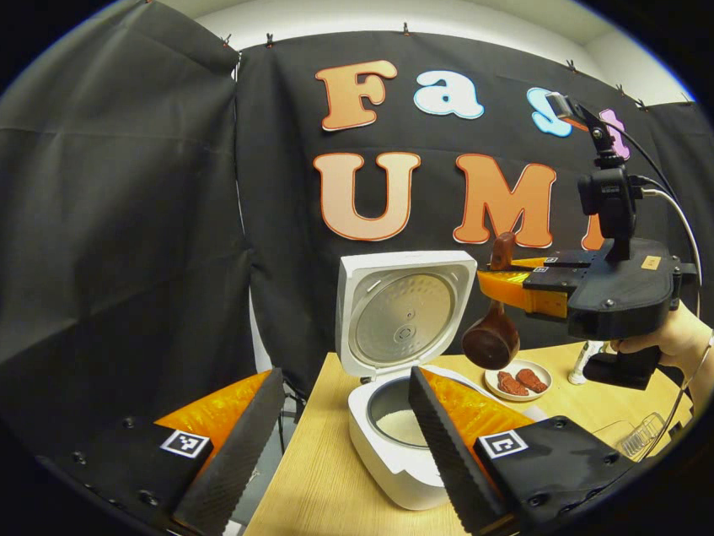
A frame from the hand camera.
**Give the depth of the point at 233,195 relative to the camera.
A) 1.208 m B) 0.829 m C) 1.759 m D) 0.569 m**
B

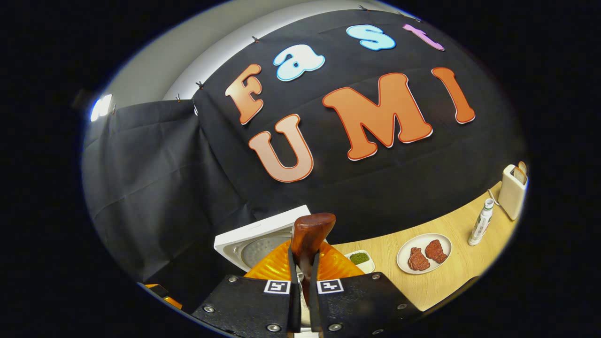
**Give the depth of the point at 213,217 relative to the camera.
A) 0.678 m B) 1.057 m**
A

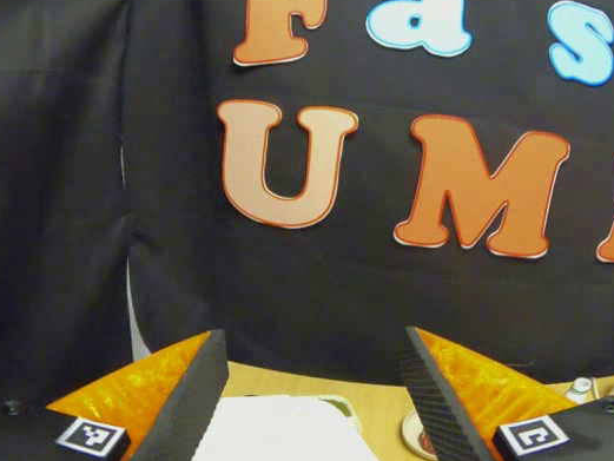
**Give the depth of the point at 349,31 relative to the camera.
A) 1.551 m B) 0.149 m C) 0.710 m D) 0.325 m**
C

